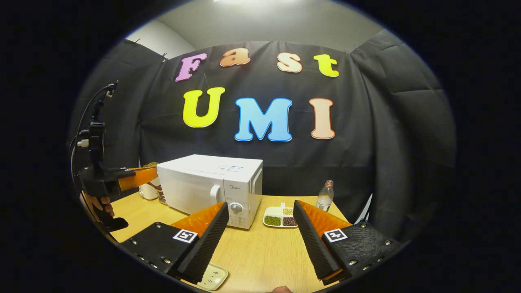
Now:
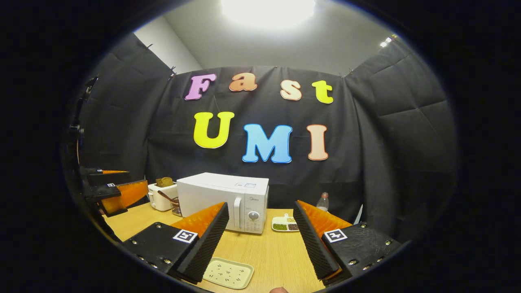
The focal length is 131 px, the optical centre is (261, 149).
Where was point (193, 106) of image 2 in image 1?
[183, 86]
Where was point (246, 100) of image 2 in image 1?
[239, 74]
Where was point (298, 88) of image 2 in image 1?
[297, 60]
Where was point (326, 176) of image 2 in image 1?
[332, 157]
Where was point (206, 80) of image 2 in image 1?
[197, 60]
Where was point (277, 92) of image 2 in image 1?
[274, 64]
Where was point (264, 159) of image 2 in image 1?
[260, 137]
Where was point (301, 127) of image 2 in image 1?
[303, 100]
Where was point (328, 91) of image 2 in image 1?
[332, 65]
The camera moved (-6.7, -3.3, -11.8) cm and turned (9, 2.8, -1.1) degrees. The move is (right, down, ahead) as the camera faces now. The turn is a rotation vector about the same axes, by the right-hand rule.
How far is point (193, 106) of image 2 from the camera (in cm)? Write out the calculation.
In image 1: (183, 86)
Lens distortion: too large to triangulate
Estimated depth: about 93.2 cm
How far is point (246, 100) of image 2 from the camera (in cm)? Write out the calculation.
In image 1: (239, 74)
Lens distortion: too large to triangulate
Estimated depth: about 93.9 cm
